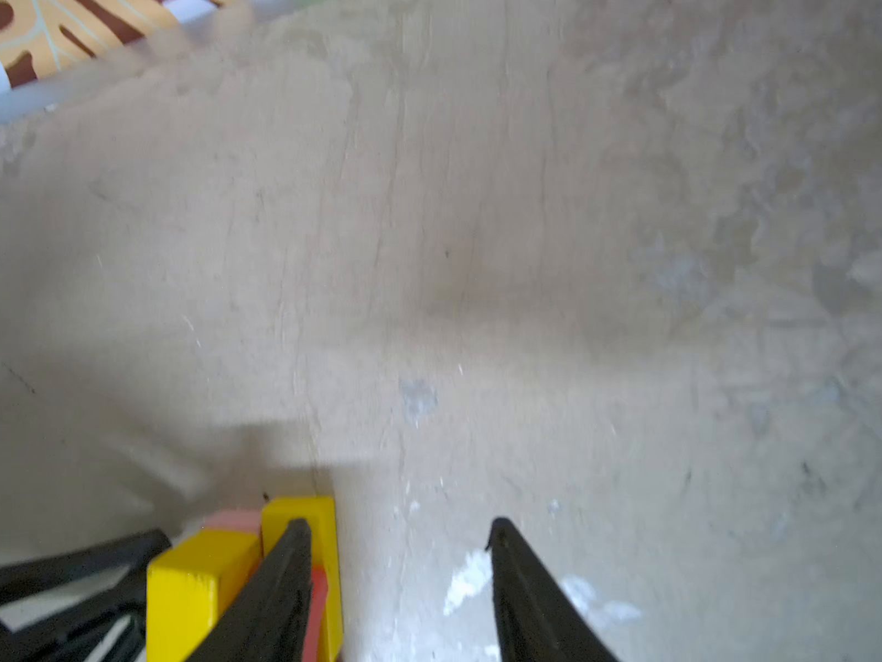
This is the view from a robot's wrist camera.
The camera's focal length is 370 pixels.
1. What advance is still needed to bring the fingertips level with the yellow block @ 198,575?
0.019m
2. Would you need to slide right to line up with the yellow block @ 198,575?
no
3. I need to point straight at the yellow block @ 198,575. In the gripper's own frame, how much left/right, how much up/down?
left 0.068m, down 0.043m
